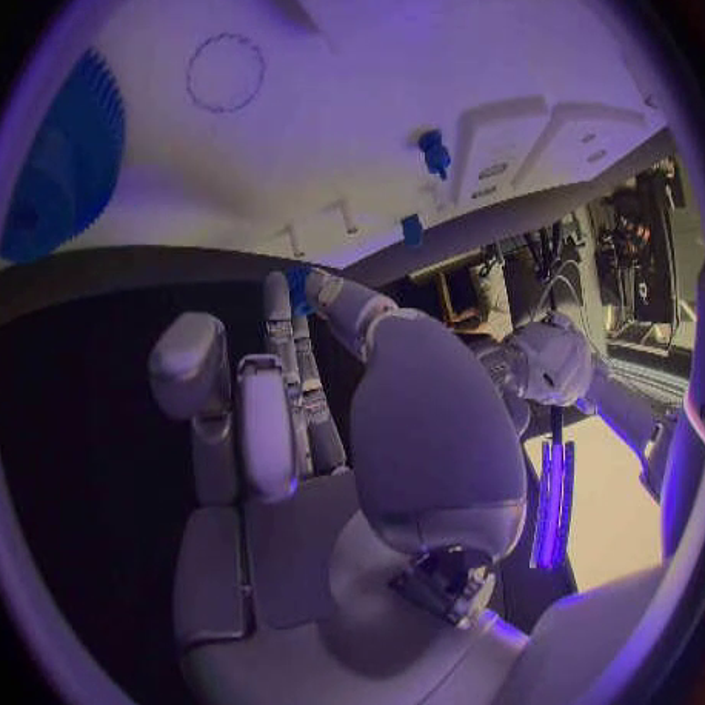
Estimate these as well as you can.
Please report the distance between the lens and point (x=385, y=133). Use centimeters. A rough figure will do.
That's 8 centimeters.
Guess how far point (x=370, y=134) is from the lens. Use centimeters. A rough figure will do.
It's about 8 centimeters away.
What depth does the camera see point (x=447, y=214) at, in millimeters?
About 212 millimeters from the camera.
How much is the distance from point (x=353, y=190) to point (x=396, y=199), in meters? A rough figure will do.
Approximately 0.05 meters.
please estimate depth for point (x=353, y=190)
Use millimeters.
Roughly 129 millimeters from the viewpoint.
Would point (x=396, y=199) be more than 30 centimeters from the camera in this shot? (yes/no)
No
